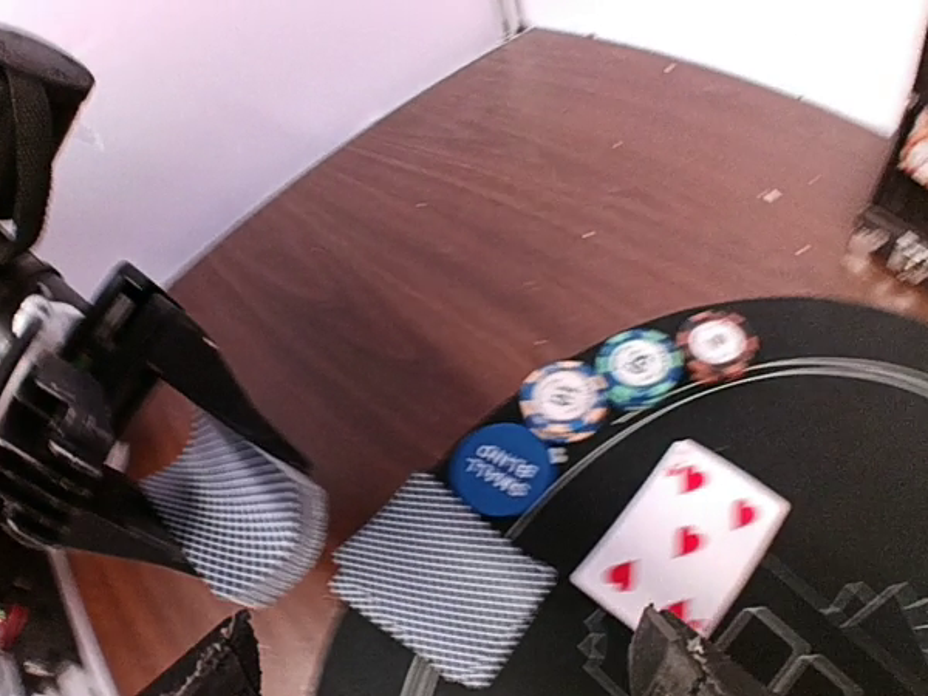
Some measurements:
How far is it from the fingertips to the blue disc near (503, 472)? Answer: Roughly 15.4 centimeters.
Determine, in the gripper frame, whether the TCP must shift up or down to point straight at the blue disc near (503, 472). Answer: Down.
